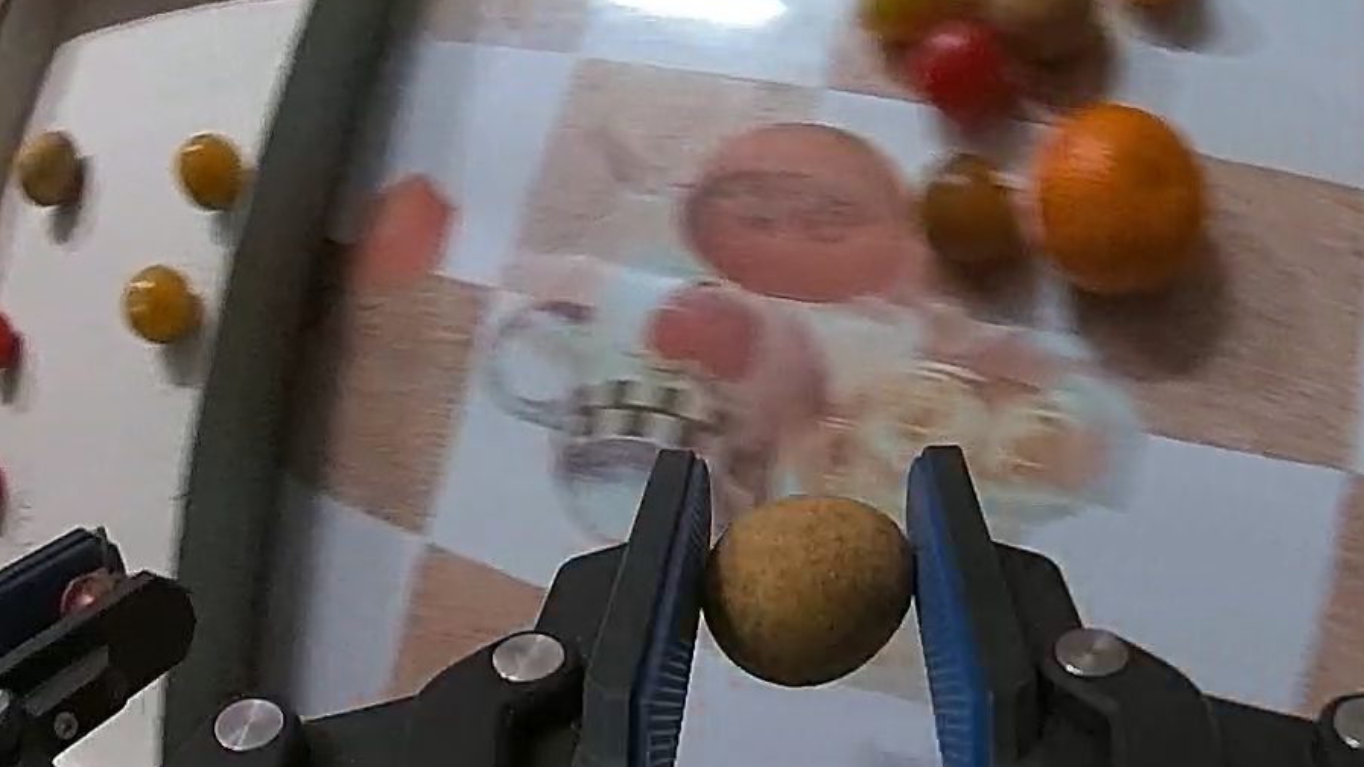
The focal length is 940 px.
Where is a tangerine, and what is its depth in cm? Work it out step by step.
Pixel: (1116, 177)
Endpoints: (1108, 104), (1133, 291)
Size in pixels = √((1133 − 1108)² + (291 − 104)²) = 189 px
Real size ≈ 3.6 cm
Distance = focal length × real size / size in pixels = 940 × 3.6 / 189 = 17.9 cm
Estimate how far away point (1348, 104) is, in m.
0.193
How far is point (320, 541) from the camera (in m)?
0.210
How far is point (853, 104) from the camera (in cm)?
21.8
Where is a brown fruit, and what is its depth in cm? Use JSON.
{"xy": [805, 576], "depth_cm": 10.6}
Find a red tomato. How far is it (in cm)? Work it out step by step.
Pixel: (957, 67)
Endpoints: (944, 25), (974, 121)
Size in pixels = √((974 − 944)² + (121 − 25)²) = 101 px
Real size ≈ 2.2 cm
Distance = focal length × real size / size in pixels = 940 × 2.2 / 101 = 20.5 cm
